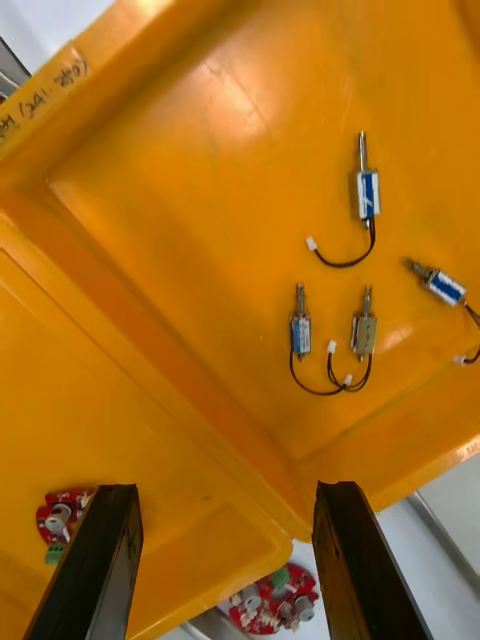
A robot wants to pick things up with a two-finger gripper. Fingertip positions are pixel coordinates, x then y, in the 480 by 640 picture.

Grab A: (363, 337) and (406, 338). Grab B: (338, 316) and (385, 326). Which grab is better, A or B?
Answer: B

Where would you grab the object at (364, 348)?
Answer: [[338, 323], [383, 322]]

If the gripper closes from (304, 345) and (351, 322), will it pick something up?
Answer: No

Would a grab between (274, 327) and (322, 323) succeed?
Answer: Yes

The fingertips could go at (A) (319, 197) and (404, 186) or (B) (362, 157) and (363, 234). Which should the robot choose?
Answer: A

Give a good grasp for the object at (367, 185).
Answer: [[335, 200], [388, 195]]

